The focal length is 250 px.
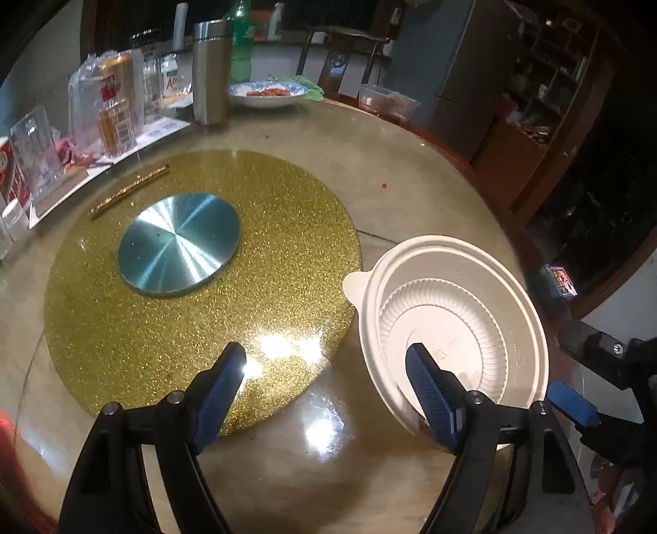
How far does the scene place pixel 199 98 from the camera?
295 millimetres

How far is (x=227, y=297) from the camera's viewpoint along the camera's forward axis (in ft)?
0.576

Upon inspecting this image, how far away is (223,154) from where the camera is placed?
28.0 centimetres

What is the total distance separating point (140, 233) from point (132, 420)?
18.9cm

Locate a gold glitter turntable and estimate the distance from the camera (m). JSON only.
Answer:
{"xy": [198, 288], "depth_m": 0.174}

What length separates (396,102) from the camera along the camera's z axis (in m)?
0.518

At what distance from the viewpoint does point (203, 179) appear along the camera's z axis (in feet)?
0.801

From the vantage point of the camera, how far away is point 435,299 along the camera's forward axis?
18.6cm

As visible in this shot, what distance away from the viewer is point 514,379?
136mm

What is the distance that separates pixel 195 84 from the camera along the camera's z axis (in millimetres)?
276

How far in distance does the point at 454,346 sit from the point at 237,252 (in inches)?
7.37

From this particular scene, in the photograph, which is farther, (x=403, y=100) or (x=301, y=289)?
(x=403, y=100)

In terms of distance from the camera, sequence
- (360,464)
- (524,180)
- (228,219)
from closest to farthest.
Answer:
(360,464)
(228,219)
(524,180)

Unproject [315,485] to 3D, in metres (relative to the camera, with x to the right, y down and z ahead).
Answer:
(-0.007, 0.140, 0.128)

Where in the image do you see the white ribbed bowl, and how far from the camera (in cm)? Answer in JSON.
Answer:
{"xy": [451, 324], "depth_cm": 18.1}

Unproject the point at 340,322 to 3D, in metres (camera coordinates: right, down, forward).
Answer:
(0.011, 0.032, 0.182)

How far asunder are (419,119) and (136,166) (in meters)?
1.349

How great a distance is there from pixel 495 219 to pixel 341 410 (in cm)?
40.0

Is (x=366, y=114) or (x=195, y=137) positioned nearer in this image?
(x=195, y=137)
